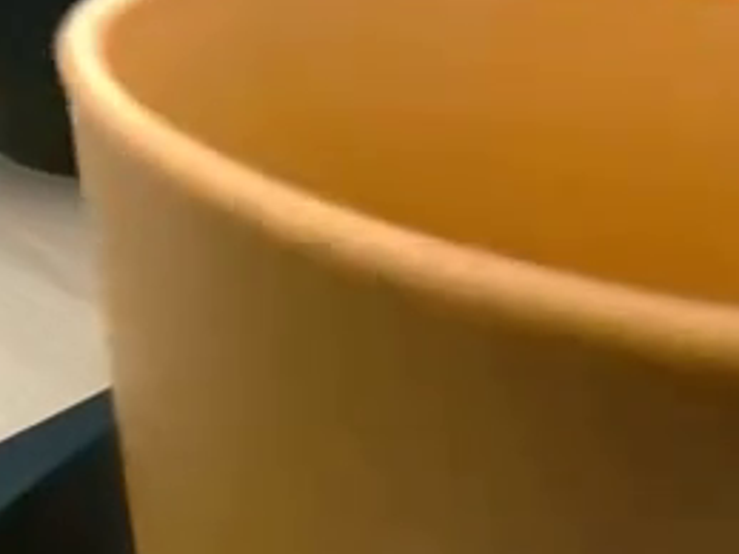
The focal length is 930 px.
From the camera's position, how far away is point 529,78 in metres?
0.09

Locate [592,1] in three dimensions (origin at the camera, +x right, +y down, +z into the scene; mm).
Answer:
(22, -28, 91)

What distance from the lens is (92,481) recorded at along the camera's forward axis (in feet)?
0.28

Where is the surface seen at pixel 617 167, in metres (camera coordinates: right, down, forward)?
(0.026, -0.012, 0.096)

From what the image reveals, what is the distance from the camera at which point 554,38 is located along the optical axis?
0.09 m

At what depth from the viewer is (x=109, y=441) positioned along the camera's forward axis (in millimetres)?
94

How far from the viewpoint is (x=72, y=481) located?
0.275 ft

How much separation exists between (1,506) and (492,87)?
0.06 m

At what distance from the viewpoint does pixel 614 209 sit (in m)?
0.10

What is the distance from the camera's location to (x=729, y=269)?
0.10 m

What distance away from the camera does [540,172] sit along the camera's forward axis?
97 millimetres

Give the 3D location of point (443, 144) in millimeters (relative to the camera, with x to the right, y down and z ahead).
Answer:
(8, -14, 95)

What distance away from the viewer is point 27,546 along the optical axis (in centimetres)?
7.8
